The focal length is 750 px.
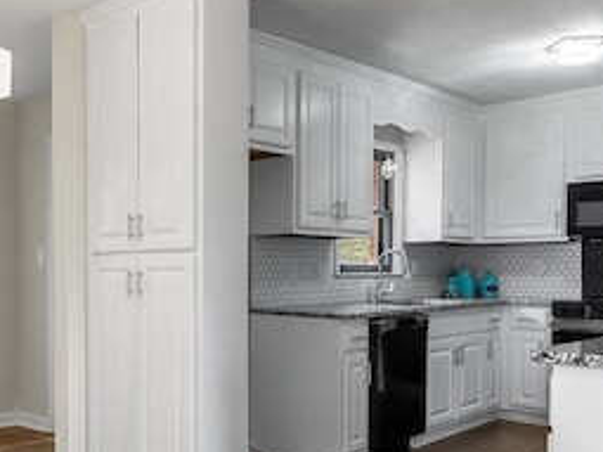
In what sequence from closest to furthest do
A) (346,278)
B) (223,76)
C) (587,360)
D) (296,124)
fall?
(587,360) < (223,76) < (296,124) < (346,278)

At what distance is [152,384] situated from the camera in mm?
3318

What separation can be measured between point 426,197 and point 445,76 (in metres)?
0.97

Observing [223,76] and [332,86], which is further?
[332,86]

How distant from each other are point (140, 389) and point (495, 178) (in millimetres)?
3874

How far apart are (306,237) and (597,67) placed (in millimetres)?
2093

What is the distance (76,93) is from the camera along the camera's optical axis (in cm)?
372

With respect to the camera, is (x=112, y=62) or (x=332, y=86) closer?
(x=112, y=62)

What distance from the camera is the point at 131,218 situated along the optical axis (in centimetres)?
344

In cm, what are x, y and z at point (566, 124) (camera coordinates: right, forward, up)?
(184, 604, 70)

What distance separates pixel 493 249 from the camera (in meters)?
6.73

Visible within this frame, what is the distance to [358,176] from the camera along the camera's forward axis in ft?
16.5

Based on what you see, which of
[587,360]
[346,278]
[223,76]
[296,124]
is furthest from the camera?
[346,278]

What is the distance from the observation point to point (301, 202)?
4.55 meters

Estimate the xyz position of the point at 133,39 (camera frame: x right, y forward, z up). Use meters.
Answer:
(-0.79, 3.49, 0.86)

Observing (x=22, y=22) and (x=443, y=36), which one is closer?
(x=22, y=22)

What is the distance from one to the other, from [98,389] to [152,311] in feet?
1.92

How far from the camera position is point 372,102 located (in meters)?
5.20

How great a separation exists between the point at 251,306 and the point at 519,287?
8.88 feet

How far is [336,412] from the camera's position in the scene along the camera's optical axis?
4167 millimetres

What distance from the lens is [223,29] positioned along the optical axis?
131 inches

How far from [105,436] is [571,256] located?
4.11 metres

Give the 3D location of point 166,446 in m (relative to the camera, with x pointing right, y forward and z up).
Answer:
(-0.60, 3.23, -0.98)
